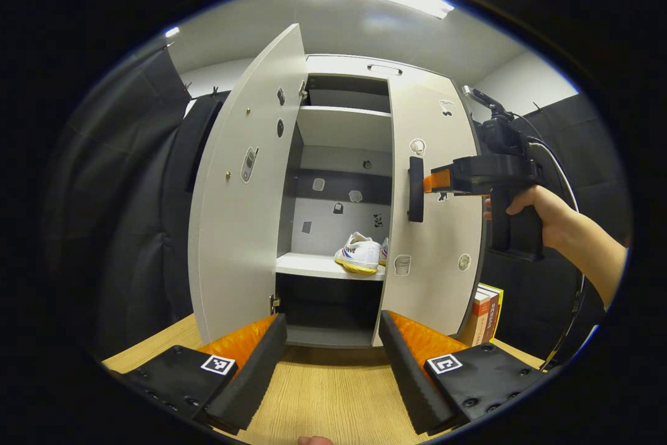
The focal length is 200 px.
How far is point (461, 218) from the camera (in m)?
0.383
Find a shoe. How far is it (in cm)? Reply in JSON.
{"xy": [356, 257], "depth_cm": 39.7}
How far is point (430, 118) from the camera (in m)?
0.384
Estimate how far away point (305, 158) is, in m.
0.677
